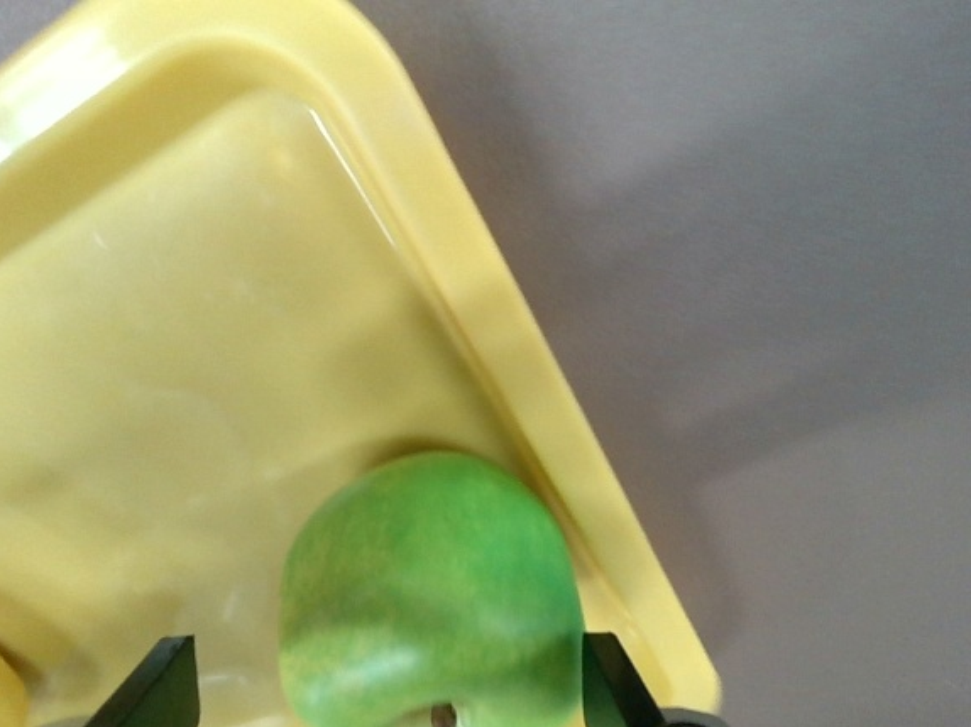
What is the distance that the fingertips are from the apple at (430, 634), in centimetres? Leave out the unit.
2.6
